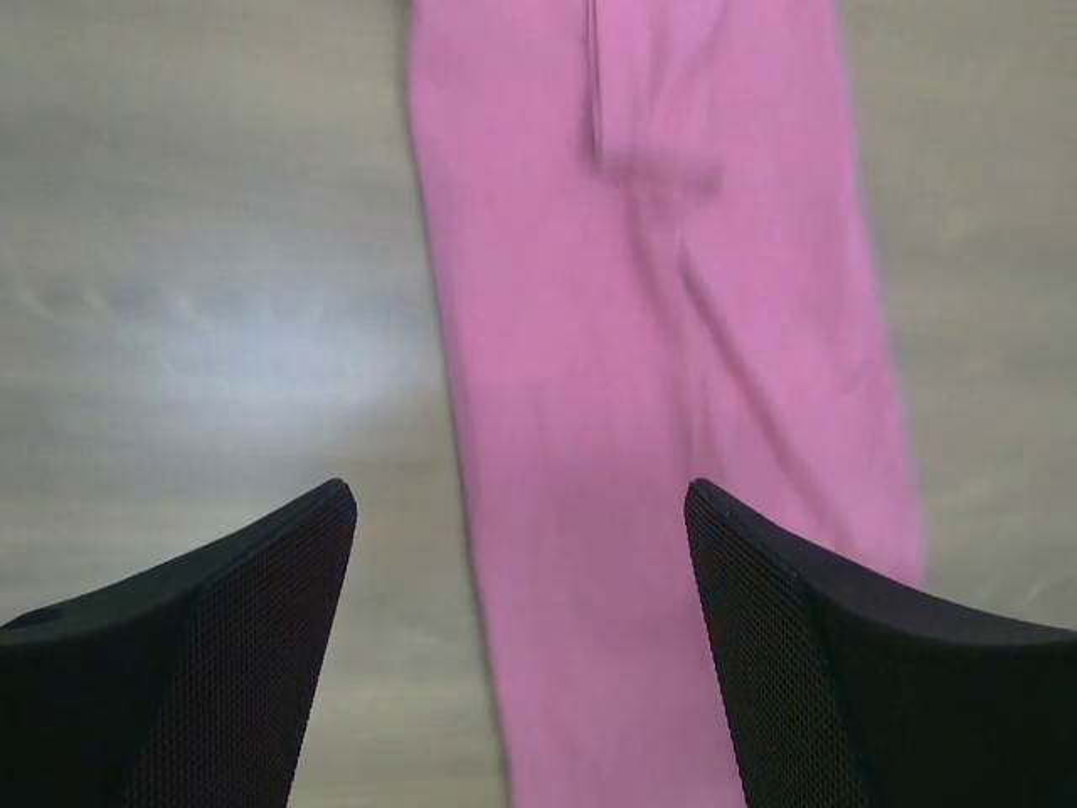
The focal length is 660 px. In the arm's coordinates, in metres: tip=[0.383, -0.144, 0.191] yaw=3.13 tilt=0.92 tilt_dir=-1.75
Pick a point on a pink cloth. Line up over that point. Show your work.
Pink cloth: pixel (657, 281)
Where the gripper would land: (452, 452)
Error right in the picture ≈ 0.101 m
Error up in the picture ≈ 0.083 m
Picture right, in the arm's axes = (cos(yaw), sin(yaw)) = (cos(3.13), sin(3.13)) = (-1.000, 0.012)
Picture up, in the arm's axes = (-sin(yaw), cos(yaw)) = (-0.012, -1.000)
Move = error right × picture right + error up × picture up = 0.101 × (-1.000, 0.012) + 0.083 × (-0.012, -1.000) = (-0.102, -0.082) m
Target = tip + move = (0.383, -0.144) + (-0.102, -0.082) = (0.281, -0.226) m
Distance to move = √((-0.102)² + (-0.082)²) = 0.131 m
Lined up already (within 0.02 m)? 0.131 ≥ 0.02, so no
